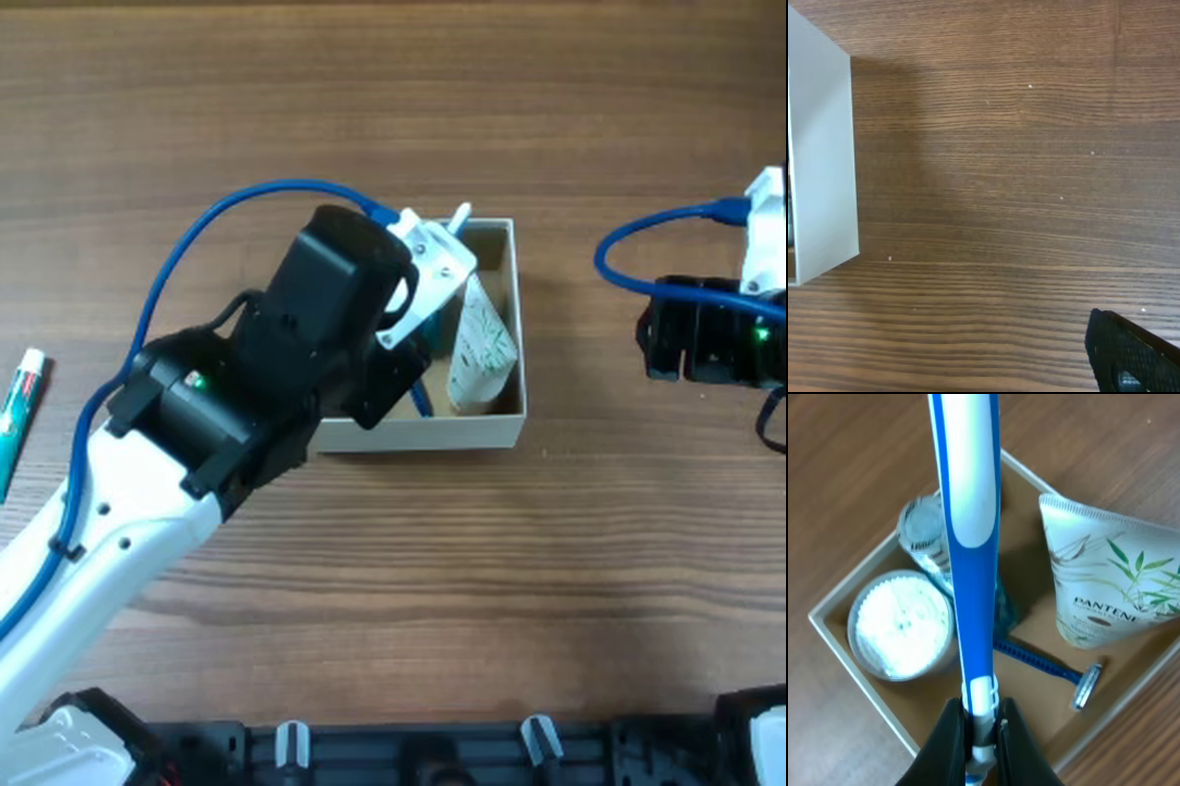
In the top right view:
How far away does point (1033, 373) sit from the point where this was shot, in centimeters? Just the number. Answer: 31.8
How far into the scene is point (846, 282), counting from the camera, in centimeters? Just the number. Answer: 32.1
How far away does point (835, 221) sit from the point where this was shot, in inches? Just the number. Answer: 10.7
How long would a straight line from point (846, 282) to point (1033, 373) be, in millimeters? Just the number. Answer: 188
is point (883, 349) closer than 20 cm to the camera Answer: No
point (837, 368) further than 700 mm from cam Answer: No
